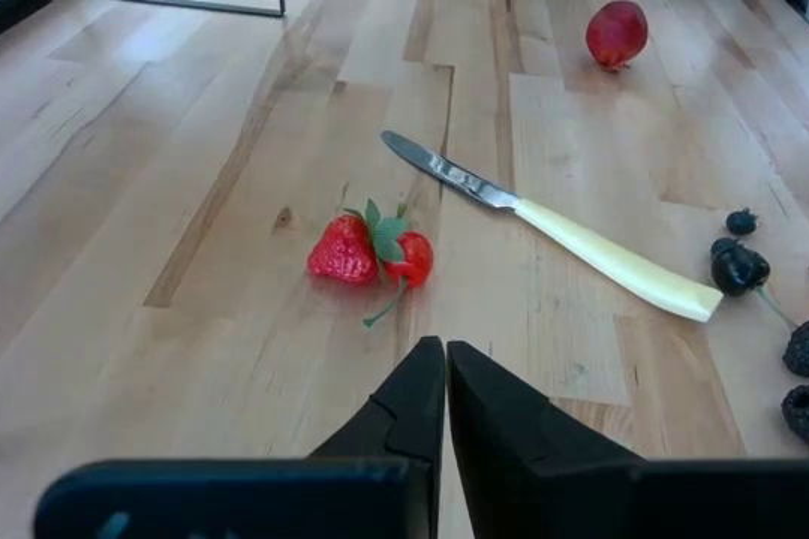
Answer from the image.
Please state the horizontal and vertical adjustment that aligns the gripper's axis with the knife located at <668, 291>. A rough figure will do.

117 mm right and 31 mm down

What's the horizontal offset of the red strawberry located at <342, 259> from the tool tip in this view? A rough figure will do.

37 mm left

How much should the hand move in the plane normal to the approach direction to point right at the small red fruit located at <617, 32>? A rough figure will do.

160 mm right and 106 mm up

